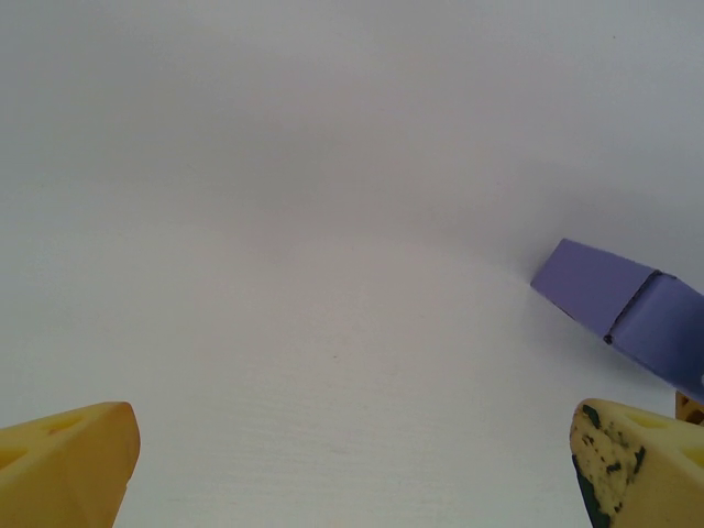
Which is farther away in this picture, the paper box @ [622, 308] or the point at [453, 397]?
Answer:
I think the point at [453, 397].
